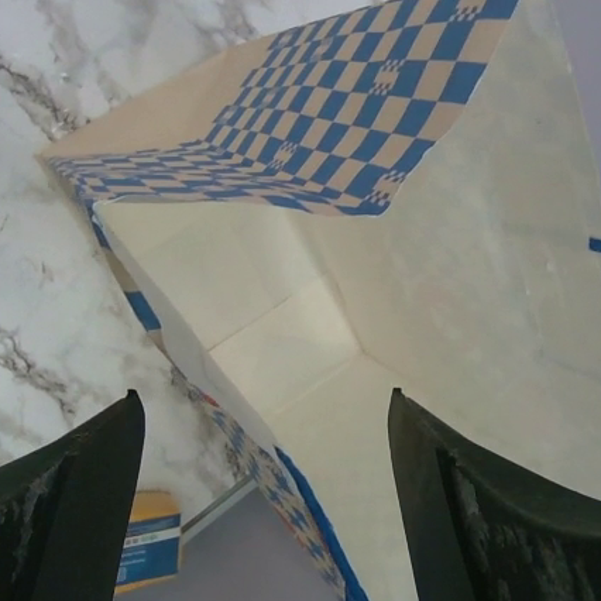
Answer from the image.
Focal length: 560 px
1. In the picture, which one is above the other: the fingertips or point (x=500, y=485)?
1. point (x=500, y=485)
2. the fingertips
2. the fingertips
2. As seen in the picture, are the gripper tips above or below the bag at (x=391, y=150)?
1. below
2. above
1. below
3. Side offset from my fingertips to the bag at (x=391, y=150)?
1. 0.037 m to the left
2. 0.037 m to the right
2. 0.037 m to the right
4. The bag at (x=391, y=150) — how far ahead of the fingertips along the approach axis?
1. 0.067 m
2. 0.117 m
1. 0.067 m
